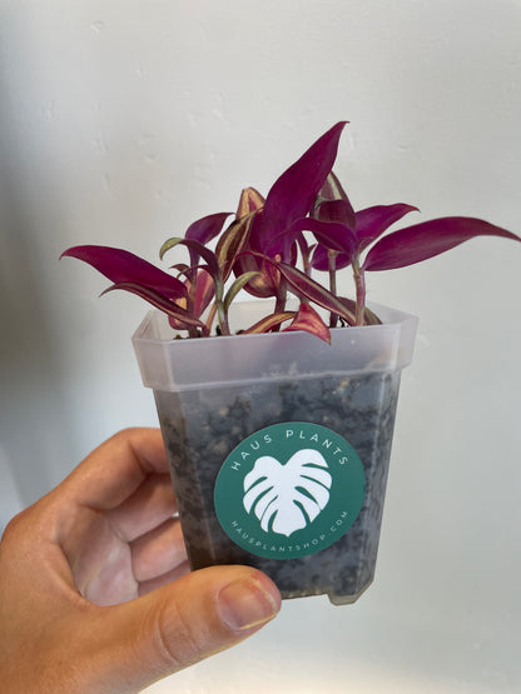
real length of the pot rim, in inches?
3.1
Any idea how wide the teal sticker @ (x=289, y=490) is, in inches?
1.8
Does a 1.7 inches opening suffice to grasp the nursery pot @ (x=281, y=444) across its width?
No.
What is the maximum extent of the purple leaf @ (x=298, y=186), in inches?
1.6
